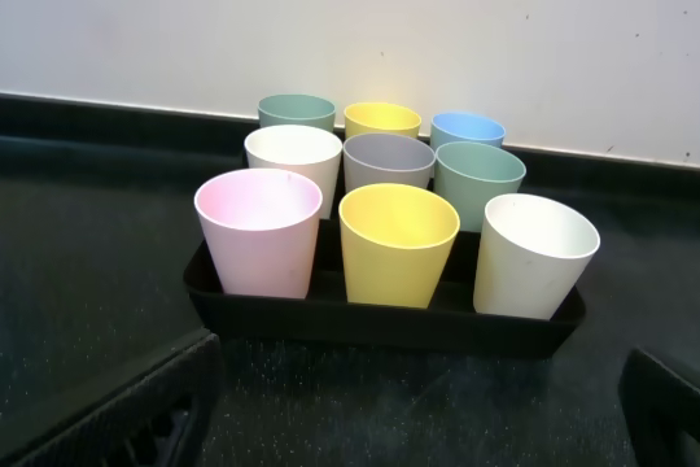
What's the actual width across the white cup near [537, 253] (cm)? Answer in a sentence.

The true width of the white cup near [537, 253] is 6.9 cm.

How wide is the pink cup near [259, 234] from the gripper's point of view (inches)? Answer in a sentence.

The real-world width of the pink cup near [259, 234] is close to 2.7 in.

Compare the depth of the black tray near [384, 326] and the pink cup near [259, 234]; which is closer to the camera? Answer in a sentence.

In the comparison between the black tray near [384, 326] and the pink cup near [259, 234], the closer to the camera is the pink cup.

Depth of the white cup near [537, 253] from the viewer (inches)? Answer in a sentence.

The camera sees the white cup near [537, 253] at a depth of 10.0 in.

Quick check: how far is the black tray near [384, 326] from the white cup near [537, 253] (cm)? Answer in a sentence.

The white cup near [537, 253] lies at a distance from the black tray near [384, 326] of about 10.7 cm.

